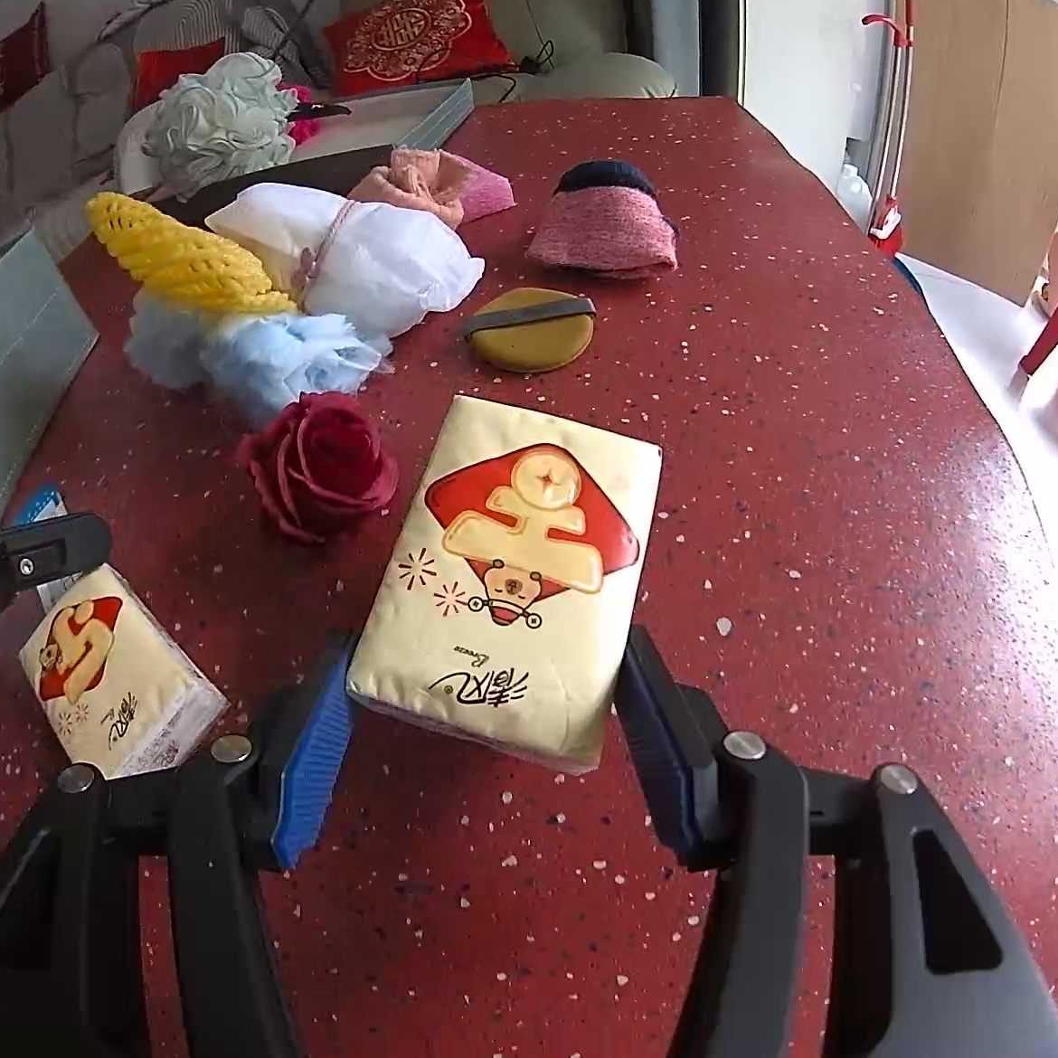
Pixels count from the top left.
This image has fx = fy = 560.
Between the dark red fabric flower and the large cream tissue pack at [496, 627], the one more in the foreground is the large cream tissue pack.
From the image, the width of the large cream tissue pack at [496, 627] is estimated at 4.9 centimetres.
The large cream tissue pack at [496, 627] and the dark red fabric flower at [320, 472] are 8.2 centimetres apart.
